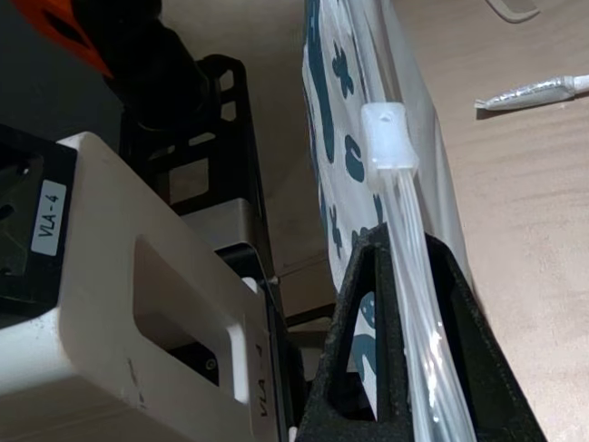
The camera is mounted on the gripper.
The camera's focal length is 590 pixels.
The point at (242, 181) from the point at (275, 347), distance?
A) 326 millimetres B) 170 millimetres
B
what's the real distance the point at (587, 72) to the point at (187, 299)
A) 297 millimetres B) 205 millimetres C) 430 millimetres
A
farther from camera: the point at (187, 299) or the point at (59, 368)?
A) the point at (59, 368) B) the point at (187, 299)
B
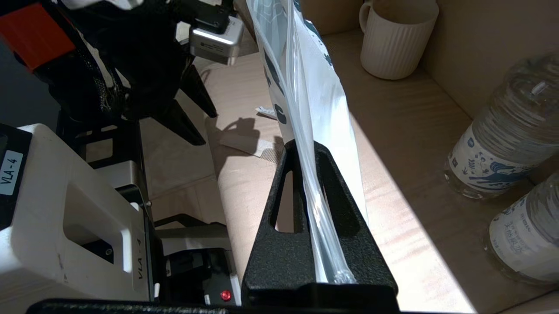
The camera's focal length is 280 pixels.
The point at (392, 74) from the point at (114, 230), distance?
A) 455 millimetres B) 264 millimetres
A
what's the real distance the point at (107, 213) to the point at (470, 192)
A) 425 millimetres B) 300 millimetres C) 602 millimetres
A
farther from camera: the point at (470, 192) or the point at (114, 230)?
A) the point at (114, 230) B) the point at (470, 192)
A
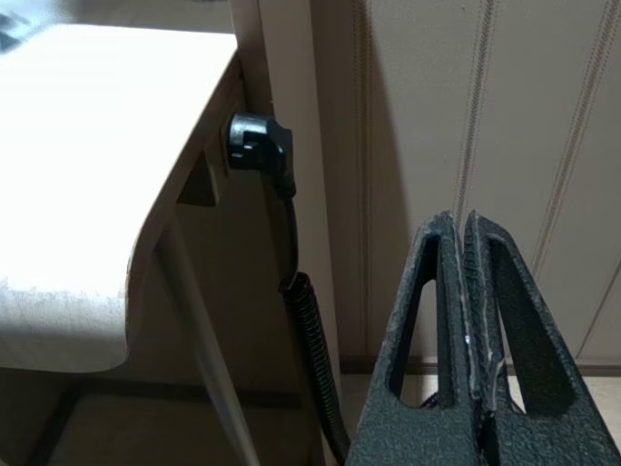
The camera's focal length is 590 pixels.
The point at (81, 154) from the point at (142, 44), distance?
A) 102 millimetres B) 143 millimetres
A
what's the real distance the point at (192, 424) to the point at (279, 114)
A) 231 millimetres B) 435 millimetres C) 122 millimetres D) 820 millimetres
D
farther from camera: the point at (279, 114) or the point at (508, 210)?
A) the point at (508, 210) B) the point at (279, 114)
A
